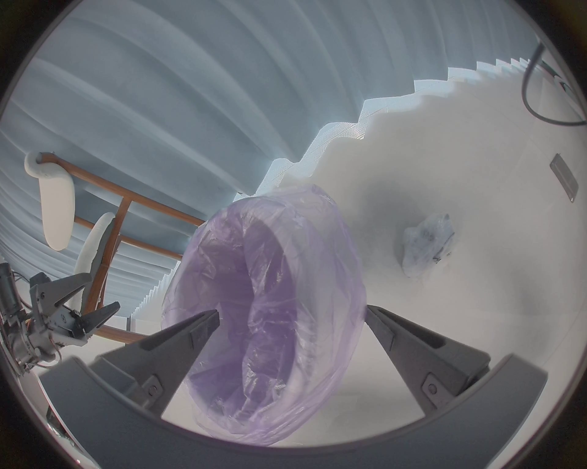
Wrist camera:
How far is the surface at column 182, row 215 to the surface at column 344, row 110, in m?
Roughly 0.626 metres.
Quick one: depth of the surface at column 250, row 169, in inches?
Somewhere near 19.8 inches.
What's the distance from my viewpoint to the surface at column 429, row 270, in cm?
Close to 18.8 centimetres.
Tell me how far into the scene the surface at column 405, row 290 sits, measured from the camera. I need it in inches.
About 9.3 inches.
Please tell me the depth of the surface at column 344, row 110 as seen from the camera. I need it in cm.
The depth is 38.3 centimetres.
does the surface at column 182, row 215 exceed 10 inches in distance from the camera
Yes.
